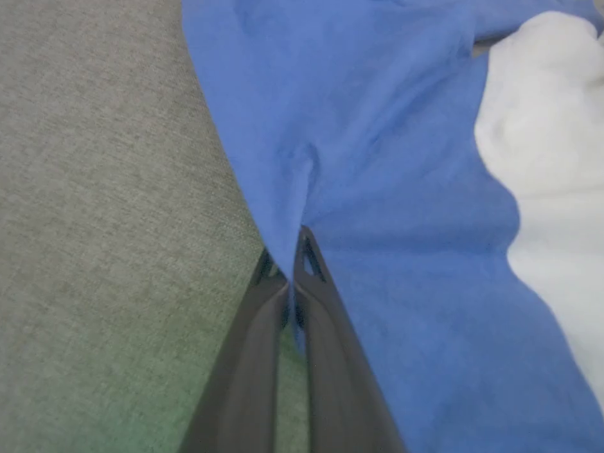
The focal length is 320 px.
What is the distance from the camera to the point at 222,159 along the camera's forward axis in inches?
4.59

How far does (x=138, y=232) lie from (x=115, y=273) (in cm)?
1.5

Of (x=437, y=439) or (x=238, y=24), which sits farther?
(x=238, y=24)

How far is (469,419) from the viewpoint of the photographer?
3.84 inches

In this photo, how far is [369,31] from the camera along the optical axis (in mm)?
130

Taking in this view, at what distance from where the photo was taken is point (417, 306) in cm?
10.4

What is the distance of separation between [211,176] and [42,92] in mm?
80

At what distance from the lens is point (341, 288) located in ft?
0.332

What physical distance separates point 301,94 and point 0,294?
4.86 inches

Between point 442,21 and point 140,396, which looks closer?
point 140,396

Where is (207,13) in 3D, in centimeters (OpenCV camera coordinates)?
(-3.6, -8.2, 11.4)

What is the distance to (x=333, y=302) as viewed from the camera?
7.7 cm

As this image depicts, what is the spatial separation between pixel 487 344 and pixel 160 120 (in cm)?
14.0

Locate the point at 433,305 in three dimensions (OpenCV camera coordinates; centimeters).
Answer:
(4.2, 2.5, 10.5)

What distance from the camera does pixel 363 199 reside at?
0.112 meters

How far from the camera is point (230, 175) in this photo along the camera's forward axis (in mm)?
115

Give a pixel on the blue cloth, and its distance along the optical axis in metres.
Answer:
[383,153], 0.116 metres

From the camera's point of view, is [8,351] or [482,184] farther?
[482,184]
